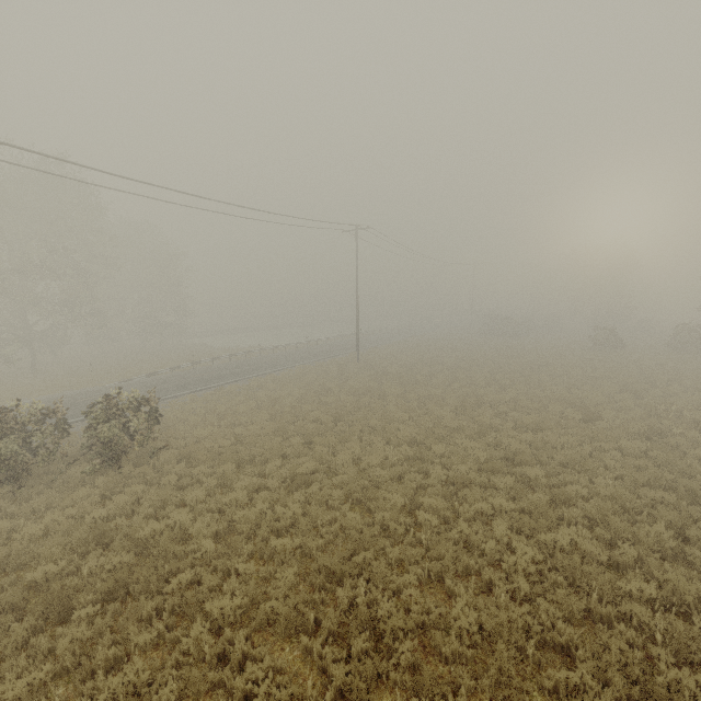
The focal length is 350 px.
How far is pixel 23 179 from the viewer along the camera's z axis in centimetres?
2734

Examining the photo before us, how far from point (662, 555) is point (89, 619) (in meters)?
12.1

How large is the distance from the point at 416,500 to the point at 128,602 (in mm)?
7004

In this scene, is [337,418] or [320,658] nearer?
[320,658]

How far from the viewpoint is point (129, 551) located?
842cm

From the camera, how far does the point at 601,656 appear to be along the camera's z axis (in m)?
5.38

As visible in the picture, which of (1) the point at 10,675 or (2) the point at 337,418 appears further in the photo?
(2) the point at 337,418

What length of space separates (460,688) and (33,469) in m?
14.2

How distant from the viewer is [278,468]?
12.0 meters

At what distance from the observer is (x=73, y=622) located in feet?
21.6

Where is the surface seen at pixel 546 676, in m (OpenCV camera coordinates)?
(3.00, 5.00, 5.38)

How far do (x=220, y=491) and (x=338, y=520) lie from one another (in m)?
4.50

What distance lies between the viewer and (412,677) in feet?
18.3

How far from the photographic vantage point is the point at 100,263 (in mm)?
34812

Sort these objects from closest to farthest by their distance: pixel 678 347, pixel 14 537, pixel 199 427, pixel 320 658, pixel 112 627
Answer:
pixel 320 658 → pixel 112 627 → pixel 14 537 → pixel 199 427 → pixel 678 347

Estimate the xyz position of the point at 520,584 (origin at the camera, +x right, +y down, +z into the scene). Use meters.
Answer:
(3.32, 4.55, 6.82)

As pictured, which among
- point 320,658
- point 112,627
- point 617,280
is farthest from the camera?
point 617,280

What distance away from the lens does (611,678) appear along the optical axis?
16.9 ft

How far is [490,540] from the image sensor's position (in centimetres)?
791

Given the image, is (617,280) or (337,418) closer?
(337,418)

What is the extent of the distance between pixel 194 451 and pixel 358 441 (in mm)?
6242
